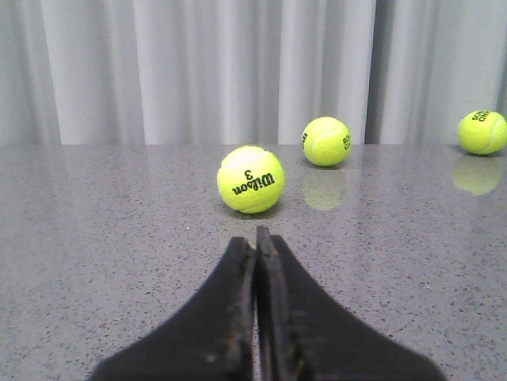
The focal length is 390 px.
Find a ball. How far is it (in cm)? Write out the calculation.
Position in the image: (250, 176)
Edges: (217, 179), (284, 179)
Size in the image = 284 − 217 = 67 px
Actual size ≈ 6.6 cm
Distance from the camera = focal length × actual size / size in the image = 390 × 6.6 / 67 = 38.4 cm
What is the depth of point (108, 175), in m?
0.517
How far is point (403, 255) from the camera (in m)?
0.320
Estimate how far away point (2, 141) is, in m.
0.667
